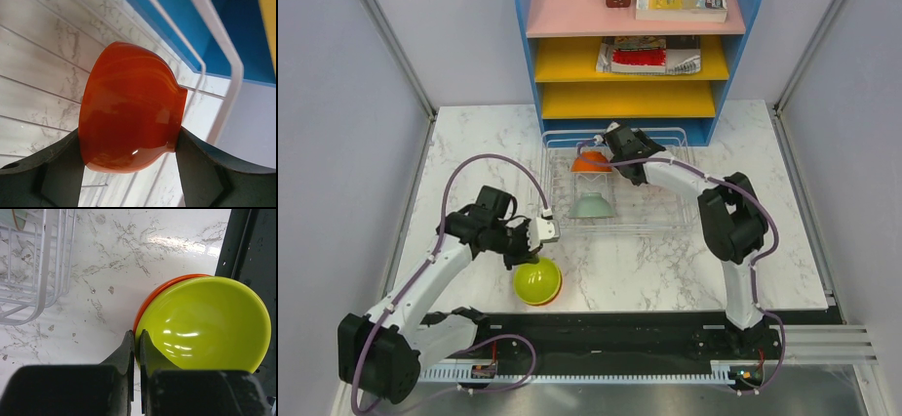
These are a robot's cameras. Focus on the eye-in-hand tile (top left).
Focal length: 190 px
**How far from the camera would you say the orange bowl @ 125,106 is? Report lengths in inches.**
Approximately 4.3 in.

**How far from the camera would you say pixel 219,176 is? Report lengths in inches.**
Approximately 2.7 in.

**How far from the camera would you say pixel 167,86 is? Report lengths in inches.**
Approximately 4.9 in.

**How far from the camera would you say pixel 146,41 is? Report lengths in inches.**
Approximately 9.7 in.

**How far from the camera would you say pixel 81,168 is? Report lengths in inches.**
Approximately 4.8 in.

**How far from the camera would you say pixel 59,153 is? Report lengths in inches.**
Approximately 3.5 in.

